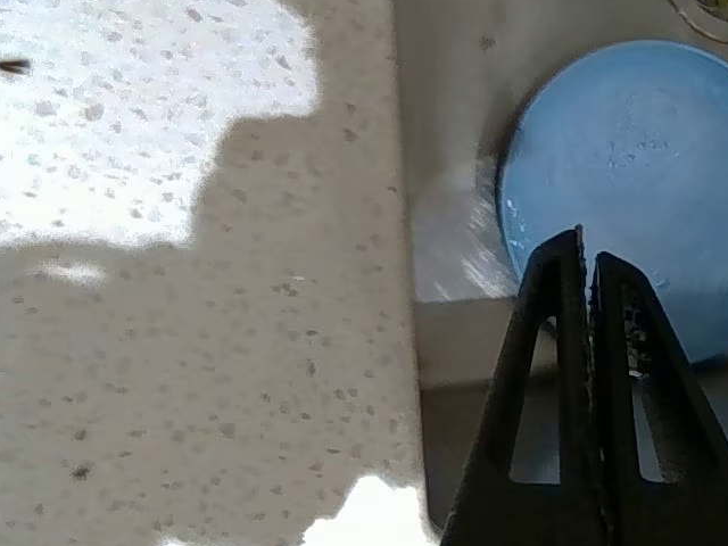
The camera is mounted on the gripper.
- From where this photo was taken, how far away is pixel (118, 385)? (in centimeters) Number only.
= 22.5
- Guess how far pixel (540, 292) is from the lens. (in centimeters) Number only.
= 11.4
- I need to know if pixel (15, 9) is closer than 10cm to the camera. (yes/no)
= no
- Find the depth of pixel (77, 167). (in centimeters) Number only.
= 22.6
